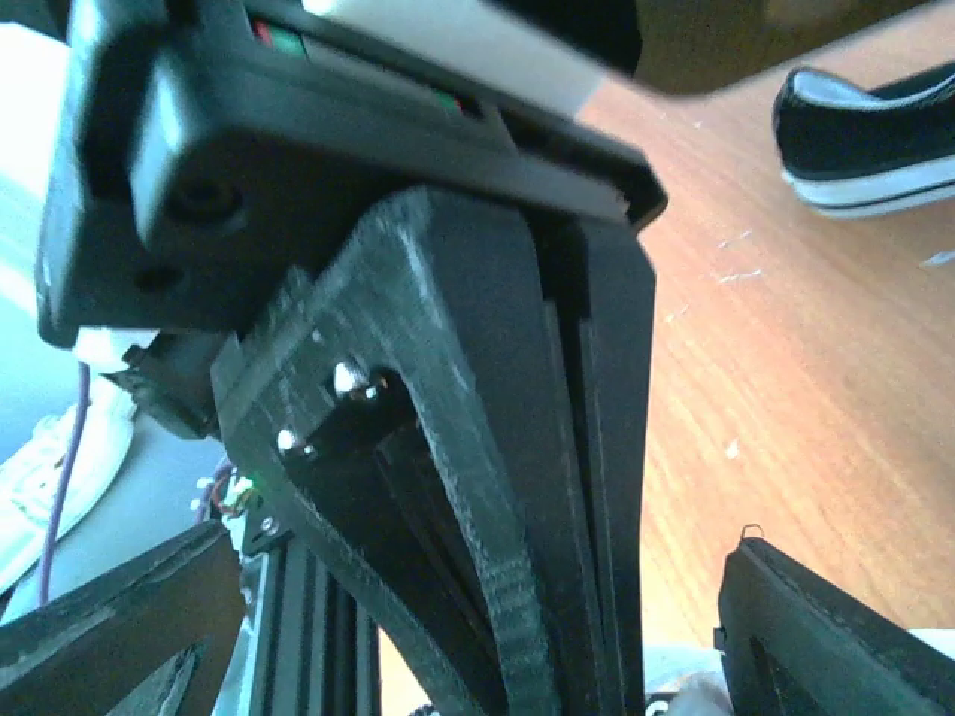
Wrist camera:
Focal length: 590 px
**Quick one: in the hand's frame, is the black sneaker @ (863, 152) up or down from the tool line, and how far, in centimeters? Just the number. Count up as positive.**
4.1

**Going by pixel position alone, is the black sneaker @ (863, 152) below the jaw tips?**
No.

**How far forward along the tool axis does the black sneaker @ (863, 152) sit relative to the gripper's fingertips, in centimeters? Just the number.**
21.0

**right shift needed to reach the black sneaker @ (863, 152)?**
Yes.

